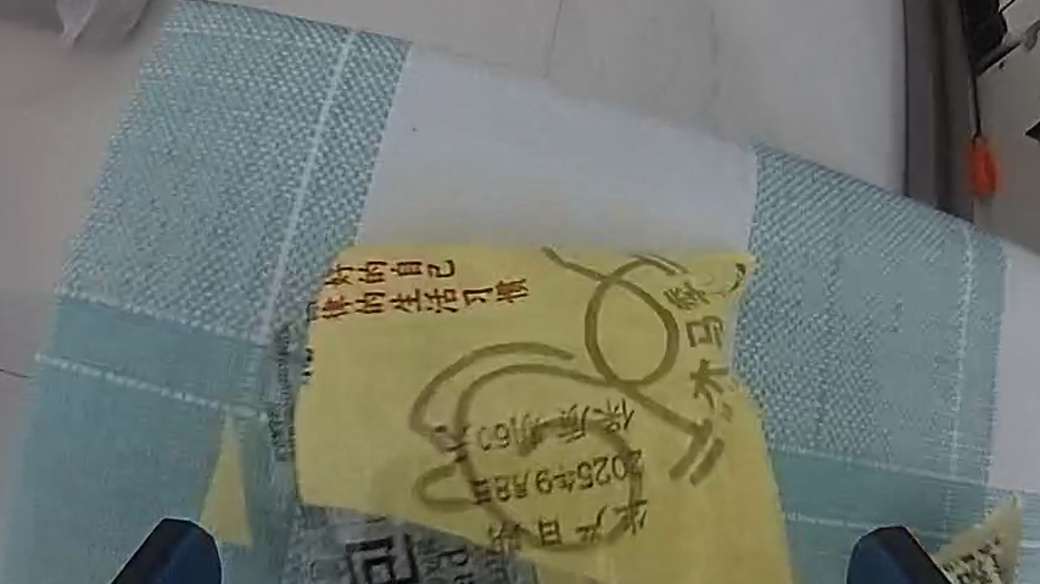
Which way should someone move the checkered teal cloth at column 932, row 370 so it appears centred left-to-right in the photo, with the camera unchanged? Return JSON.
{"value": "left"}
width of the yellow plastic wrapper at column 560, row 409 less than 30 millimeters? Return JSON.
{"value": false}
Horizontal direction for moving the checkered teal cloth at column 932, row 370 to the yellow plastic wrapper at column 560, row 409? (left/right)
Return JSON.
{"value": "left"}
